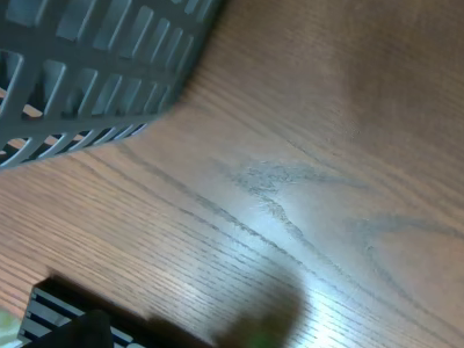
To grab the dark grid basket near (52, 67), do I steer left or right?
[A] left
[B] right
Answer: [A] left
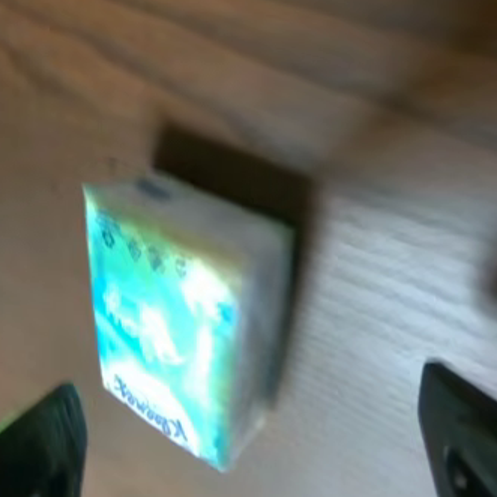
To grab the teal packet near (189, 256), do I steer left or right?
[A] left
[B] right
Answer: [A] left
